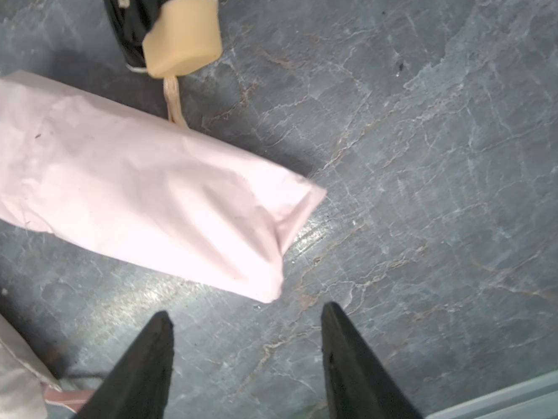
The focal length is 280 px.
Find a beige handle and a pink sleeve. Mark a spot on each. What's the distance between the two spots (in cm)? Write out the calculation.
Beige handle: pixel (184, 42), depth ≈ 12.7 cm
Pink sleeve: pixel (134, 198), depth ≈ 16.4 cm
Difference across the image ≈ 7.8 cm
Depth difference = 16.4 − 12.7 = 3.7 cm
Distance = √(difference across the image² + depth difference²) = √(7.8² + 3.7²) = 8.6 cm
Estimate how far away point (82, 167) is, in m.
0.161
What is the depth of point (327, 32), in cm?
17.4
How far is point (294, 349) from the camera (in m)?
0.217
